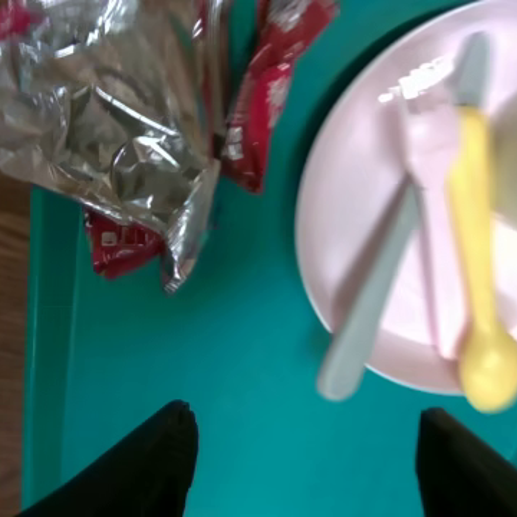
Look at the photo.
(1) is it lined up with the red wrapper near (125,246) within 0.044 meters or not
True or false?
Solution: False.
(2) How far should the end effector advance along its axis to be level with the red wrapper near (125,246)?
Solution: About 9.5 centimeters.
